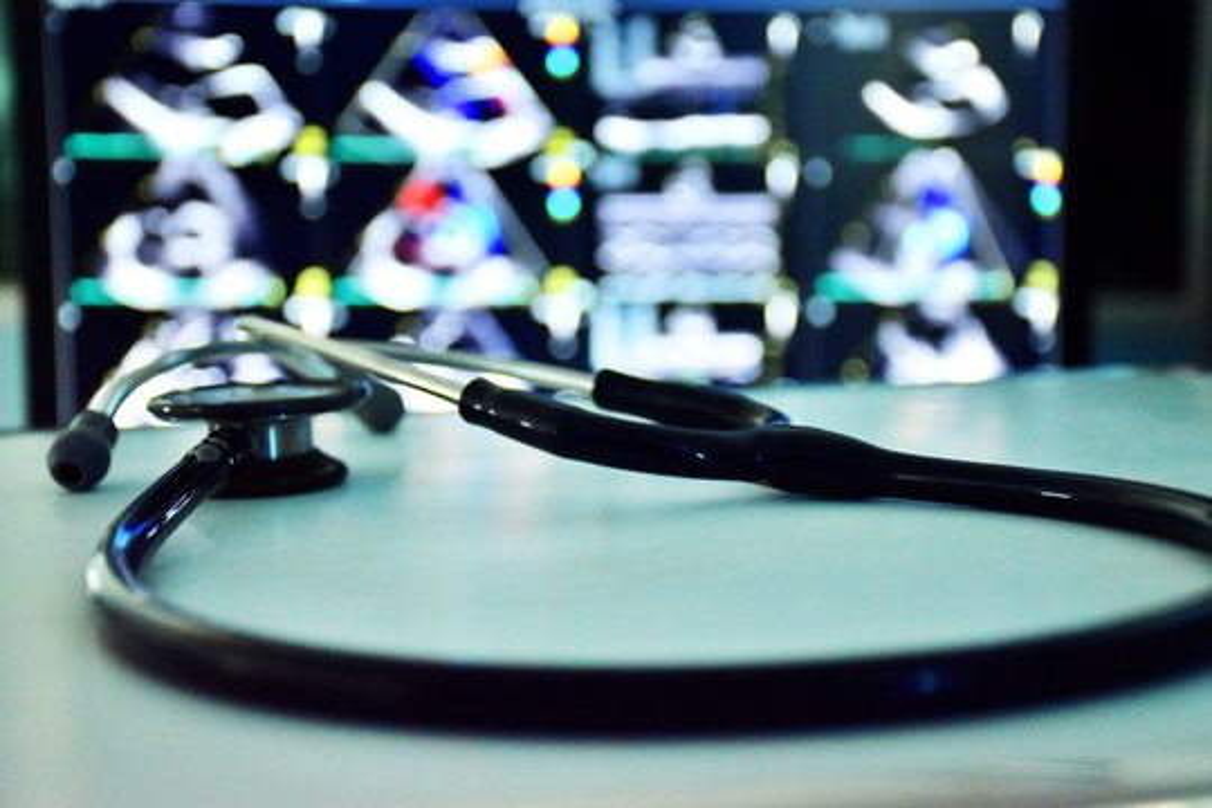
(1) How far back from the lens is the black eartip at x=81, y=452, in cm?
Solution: Depth: 43.2 cm.
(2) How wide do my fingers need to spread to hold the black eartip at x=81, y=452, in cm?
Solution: It's about 1.3 cm across.
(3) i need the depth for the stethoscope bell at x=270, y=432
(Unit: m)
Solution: Its depth is about 0.418 m.
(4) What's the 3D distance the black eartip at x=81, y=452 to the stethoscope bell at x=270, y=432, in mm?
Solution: 43 mm
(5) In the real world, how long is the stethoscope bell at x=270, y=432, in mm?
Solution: Estimated 40 mm.
